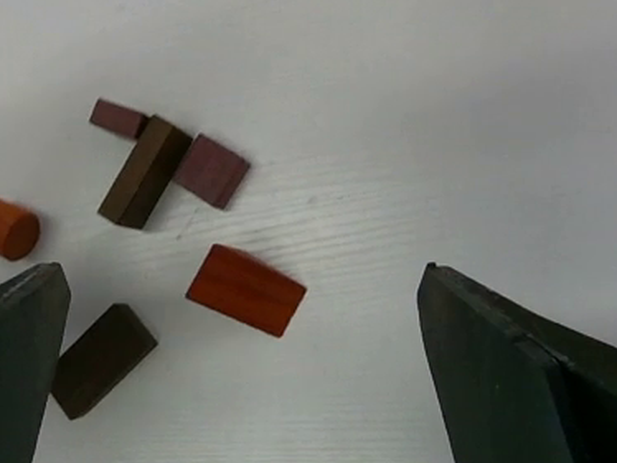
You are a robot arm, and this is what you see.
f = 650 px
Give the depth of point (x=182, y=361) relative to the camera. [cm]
33.9
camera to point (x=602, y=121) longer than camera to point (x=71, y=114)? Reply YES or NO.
NO
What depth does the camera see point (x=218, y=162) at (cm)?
33.1
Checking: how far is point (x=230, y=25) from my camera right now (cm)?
35.1
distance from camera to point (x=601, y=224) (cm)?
31.0
